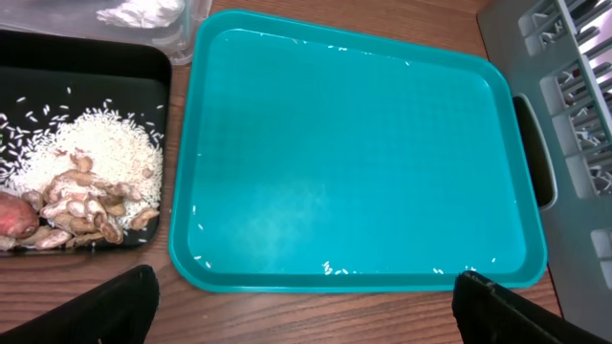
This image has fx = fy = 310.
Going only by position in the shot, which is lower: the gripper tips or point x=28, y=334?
In the shot, point x=28, y=334 appears lower than the gripper tips.
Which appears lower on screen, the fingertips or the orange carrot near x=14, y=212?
The fingertips are lower in the image.
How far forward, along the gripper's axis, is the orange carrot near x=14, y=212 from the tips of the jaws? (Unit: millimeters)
Close to 123 mm.
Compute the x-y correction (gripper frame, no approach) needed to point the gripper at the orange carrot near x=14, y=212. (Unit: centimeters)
Shift 21.9 cm left and 5.7 cm down.
